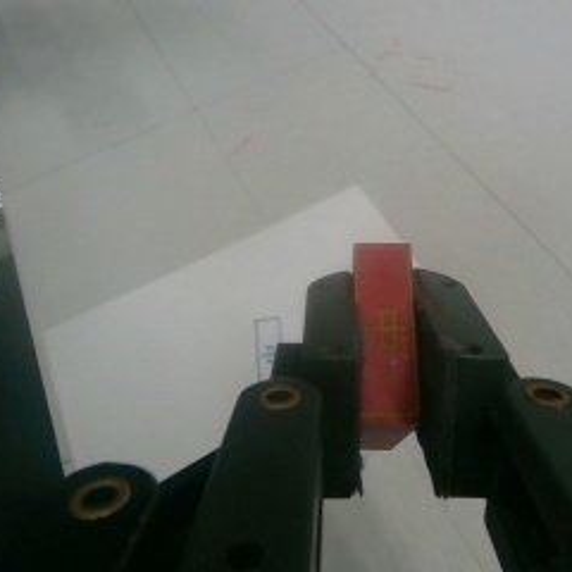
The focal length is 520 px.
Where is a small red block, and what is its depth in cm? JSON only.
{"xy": [384, 342], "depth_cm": 9.3}
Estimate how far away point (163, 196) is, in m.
0.245
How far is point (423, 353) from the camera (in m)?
0.089
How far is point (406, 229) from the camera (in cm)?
22.1
